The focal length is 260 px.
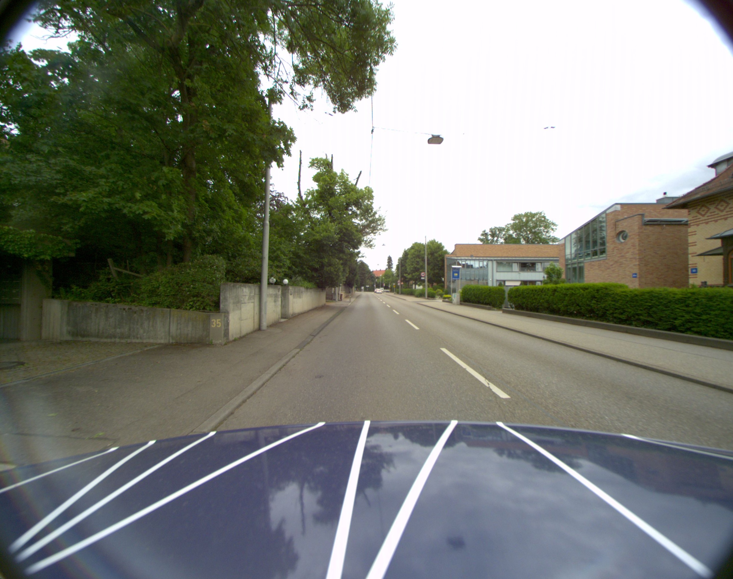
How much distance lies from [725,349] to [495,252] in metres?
43.3

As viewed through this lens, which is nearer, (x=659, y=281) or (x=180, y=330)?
(x=180, y=330)

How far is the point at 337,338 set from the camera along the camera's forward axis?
9031 mm

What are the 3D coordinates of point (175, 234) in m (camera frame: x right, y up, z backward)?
(-4.42, 1.33, -5.91)

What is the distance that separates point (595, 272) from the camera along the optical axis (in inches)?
849

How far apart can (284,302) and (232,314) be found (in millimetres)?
5414

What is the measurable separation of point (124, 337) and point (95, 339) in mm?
829

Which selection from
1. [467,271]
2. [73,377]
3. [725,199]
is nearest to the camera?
[73,377]

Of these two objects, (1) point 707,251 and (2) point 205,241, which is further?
(1) point 707,251

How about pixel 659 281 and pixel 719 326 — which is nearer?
pixel 719 326

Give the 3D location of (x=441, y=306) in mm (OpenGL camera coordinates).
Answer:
(6439, -1223, -22590)

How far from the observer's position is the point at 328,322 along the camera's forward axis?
12.5 m

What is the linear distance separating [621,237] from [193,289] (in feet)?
89.9

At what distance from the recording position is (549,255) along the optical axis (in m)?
46.0

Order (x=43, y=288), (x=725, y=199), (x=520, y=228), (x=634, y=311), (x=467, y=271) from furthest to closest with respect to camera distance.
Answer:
1. (x=520, y=228)
2. (x=467, y=271)
3. (x=725, y=199)
4. (x=634, y=311)
5. (x=43, y=288)

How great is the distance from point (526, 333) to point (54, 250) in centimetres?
1431

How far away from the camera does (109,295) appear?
22.6 ft

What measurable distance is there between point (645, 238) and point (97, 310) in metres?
29.1

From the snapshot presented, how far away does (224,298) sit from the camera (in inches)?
268

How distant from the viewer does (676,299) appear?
742 centimetres

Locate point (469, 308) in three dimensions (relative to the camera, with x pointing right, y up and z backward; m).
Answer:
(8.05, -1.24, -20.48)

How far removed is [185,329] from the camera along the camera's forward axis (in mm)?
6624

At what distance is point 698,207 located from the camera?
48.5 ft
